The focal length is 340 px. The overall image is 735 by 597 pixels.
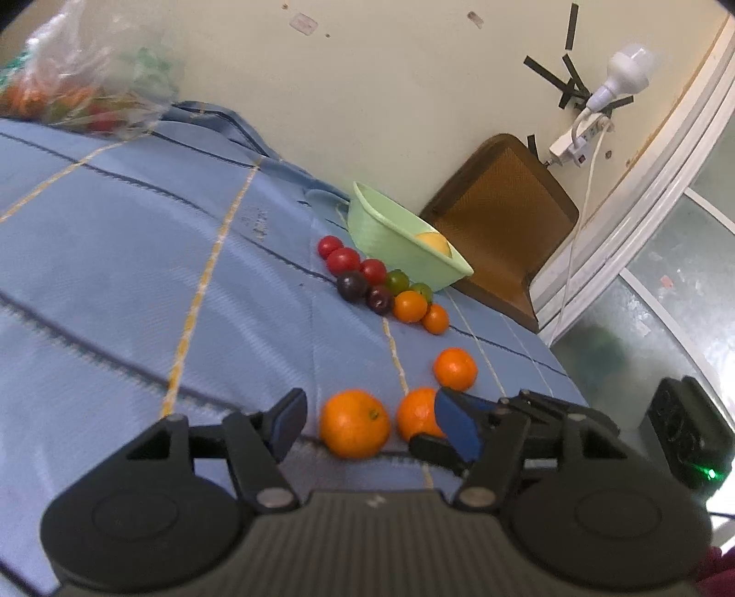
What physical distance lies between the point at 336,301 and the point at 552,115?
559 millimetres

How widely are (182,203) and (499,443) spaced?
0.275 meters

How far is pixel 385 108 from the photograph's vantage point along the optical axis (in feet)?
1.462

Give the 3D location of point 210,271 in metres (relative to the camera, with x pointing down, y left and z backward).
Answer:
(-0.029, 0.110, -0.206)

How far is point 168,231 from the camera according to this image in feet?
0.671

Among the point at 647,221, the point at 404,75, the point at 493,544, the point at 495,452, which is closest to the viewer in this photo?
the point at 493,544

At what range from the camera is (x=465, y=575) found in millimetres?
40

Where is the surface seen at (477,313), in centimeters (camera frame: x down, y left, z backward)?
(-0.3, -15.2, -49.7)

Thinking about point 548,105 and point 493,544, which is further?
point 548,105

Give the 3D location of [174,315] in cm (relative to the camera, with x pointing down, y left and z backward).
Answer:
(0.0, 11.0, -16.4)

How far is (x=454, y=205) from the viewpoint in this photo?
0.572 meters

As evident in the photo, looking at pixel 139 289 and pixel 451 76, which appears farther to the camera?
pixel 451 76

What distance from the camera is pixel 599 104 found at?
387 millimetres

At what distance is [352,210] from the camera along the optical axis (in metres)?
0.423

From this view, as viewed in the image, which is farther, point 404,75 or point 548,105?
point 548,105

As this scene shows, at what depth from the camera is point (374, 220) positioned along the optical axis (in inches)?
14.36

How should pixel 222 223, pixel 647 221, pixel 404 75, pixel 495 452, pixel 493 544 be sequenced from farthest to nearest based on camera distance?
pixel 647 221, pixel 404 75, pixel 222 223, pixel 495 452, pixel 493 544

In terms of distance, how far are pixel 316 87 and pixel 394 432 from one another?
44.9cm

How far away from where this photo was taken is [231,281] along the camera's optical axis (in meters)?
0.212

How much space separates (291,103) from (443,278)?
0.327m

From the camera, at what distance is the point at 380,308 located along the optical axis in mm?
300

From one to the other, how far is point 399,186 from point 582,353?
54.5cm

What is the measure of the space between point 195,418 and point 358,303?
7.27 inches
